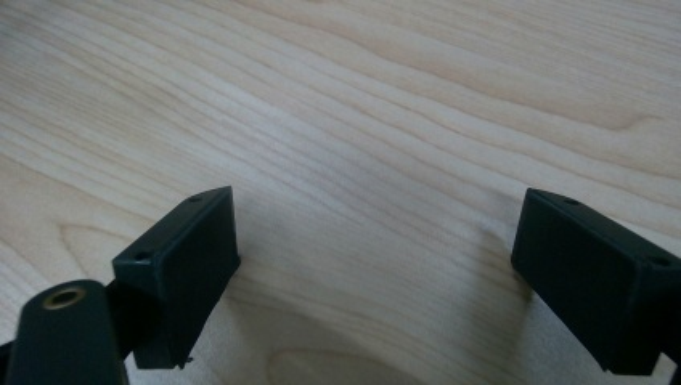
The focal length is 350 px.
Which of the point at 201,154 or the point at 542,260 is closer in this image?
the point at 542,260

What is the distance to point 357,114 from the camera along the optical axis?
125 mm

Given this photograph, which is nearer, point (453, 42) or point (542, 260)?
point (542, 260)

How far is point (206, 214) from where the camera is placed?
0.074 m

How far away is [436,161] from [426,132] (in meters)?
0.012

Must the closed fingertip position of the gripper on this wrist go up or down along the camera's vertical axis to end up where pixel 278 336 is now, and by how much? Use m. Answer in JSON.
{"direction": "down", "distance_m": 0.032}

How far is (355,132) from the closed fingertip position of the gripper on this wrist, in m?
0.029

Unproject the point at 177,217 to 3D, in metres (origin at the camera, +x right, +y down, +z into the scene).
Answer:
(-0.034, 0.005, 0.073)

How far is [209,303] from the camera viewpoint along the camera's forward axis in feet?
0.250

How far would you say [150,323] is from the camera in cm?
6.2

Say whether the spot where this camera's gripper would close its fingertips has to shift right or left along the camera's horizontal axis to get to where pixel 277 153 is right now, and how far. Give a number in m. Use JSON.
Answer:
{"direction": "left", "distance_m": 0.030}

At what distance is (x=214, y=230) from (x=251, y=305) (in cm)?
3.0

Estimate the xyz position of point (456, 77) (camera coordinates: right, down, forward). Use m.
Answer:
(0.044, -0.043, 0.132)

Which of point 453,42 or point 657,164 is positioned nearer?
point 657,164

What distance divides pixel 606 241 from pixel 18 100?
18.5 centimetres

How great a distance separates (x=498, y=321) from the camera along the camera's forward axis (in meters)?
0.094

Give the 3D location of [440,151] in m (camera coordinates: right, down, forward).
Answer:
(0.034, -0.014, 0.118)

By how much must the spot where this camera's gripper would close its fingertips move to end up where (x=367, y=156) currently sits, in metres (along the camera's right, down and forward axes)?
(0.000, -0.019, 0.005)

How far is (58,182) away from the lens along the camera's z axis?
0.373ft

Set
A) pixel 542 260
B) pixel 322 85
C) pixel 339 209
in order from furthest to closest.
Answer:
1. pixel 322 85
2. pixel 339 209
3. pixel 542 260

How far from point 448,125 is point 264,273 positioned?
79 millimetres

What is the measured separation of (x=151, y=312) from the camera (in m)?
0.061

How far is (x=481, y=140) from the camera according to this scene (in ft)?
0.393

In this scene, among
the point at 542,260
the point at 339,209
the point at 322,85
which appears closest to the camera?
the point at 542,260

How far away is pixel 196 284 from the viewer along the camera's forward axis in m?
0.071

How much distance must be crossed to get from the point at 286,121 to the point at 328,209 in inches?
1.47
